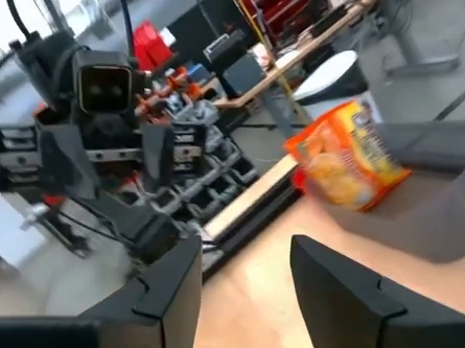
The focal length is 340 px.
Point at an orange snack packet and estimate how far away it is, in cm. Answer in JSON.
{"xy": [338, 149], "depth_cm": 44.1}
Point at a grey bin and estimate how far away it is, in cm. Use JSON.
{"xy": [416, 223], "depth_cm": 31.7}
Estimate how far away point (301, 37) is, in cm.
237.0
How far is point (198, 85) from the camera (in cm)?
218.6
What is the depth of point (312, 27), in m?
2.205
